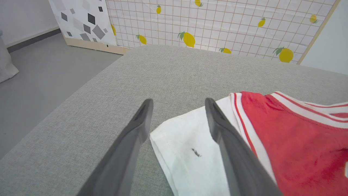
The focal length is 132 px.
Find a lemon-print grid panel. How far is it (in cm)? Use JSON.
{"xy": [231, 27], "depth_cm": 75.0}
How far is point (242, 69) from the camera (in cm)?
29.2
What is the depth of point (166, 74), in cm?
27.6
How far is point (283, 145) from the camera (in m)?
0.152
